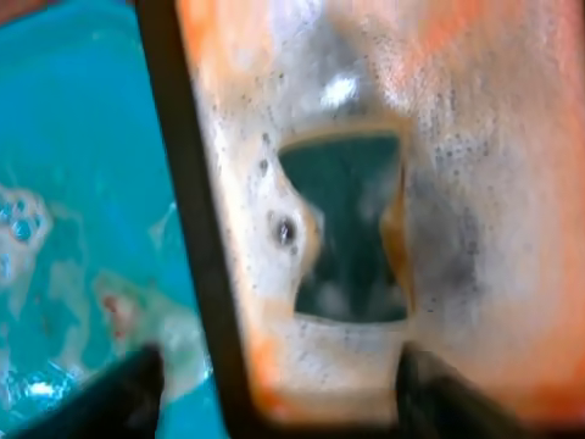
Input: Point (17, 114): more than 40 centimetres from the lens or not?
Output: no
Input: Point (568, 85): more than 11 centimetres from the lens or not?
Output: yes
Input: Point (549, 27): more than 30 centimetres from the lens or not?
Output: no
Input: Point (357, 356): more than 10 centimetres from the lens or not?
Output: yes
